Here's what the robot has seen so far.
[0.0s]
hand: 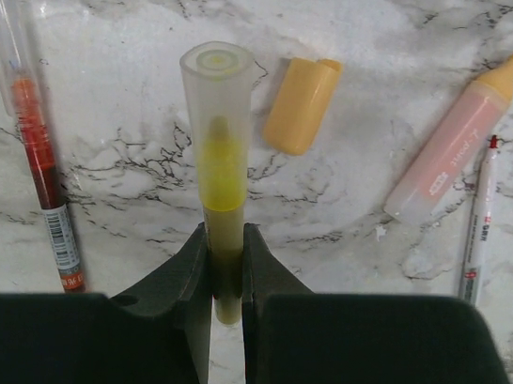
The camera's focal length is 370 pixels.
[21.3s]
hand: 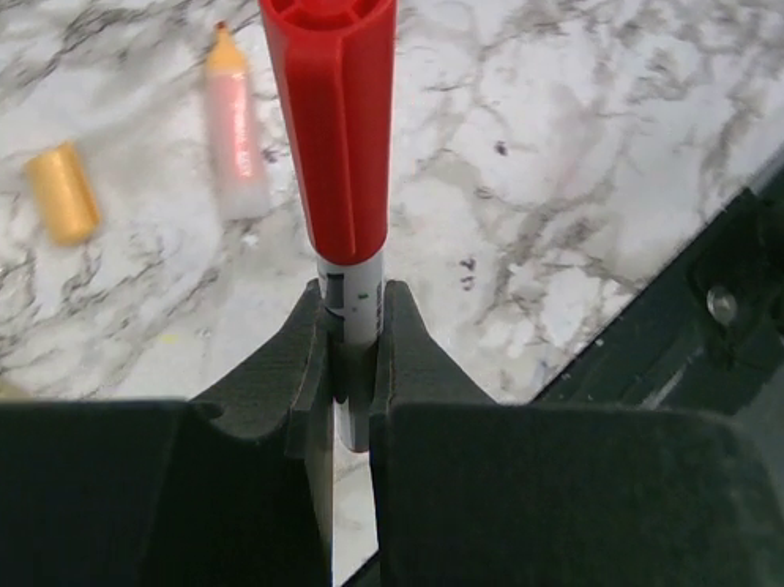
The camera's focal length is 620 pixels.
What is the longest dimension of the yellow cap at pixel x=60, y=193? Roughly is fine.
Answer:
0.04 meters
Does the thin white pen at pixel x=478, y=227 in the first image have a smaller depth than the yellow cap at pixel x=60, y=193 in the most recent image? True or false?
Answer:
true
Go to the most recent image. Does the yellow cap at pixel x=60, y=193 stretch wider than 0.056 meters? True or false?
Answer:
false
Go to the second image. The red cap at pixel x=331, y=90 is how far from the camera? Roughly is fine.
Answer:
0.06 meters
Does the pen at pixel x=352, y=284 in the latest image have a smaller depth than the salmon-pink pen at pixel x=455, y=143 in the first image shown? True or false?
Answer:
true
